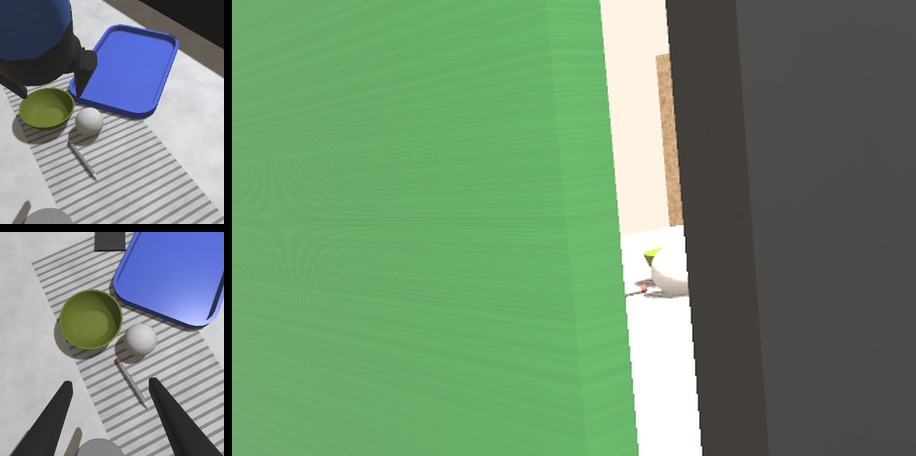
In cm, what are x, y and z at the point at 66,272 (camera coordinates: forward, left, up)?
(41.4, 9.4, 15.0)

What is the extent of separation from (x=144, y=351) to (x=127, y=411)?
110 millimetres

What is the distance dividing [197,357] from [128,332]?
13.9cm

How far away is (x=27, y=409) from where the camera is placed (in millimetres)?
353

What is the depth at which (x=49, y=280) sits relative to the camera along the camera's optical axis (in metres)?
0.41

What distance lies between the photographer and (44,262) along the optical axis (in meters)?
0.42

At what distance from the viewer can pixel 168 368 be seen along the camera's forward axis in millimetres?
362

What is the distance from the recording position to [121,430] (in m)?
0.34

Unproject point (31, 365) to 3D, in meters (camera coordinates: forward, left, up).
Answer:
(0.371, 0.150, -0.039)

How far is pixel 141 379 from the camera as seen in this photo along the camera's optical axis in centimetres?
35.9

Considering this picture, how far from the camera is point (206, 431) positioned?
1.105ft

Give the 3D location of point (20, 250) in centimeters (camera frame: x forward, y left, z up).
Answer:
(43.0, 19.9, 20.4)

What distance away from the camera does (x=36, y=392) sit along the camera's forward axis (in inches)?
14.15

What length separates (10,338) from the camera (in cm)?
38.4
